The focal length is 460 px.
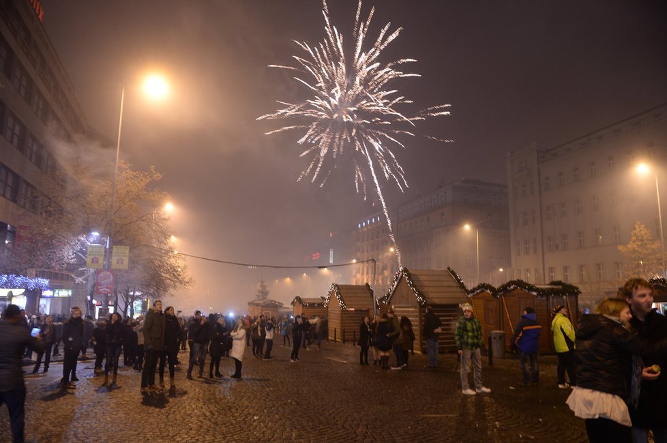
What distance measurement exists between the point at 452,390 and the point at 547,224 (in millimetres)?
55501

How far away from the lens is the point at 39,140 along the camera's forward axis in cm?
3384

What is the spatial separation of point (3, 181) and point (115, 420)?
2613cm

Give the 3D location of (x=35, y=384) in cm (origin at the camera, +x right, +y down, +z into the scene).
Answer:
(-812, 446, 1251)

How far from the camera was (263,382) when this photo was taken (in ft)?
42.5

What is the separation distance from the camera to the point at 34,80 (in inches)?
1281

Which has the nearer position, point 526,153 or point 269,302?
point 269,302

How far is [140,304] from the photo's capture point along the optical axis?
5394cm

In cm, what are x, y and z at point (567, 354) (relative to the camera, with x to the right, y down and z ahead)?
(576, 328, 1128)

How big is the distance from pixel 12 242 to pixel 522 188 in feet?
194

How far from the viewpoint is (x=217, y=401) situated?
10164 mm

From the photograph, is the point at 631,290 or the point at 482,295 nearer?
the point at 631,290

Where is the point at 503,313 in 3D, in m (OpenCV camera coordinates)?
(7.64, 4.15, 20.59)

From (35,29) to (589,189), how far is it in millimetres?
56944

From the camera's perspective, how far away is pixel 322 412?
8.95 m

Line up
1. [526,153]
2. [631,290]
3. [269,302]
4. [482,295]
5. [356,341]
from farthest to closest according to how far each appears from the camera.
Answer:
[526,153] > [269,302] > [356,341] > [482,295] > [631,290]

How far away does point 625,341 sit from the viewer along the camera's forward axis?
12.3ft

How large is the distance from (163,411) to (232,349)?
475 centimetres

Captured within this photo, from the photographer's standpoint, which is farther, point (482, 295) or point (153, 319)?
point (482, 295)

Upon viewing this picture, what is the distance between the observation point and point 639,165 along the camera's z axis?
2958 centimetres

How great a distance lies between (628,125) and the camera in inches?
2002

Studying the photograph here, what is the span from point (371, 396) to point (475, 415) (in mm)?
2609

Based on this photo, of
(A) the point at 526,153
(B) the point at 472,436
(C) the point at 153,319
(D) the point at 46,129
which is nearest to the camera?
(B) the point at 472,436
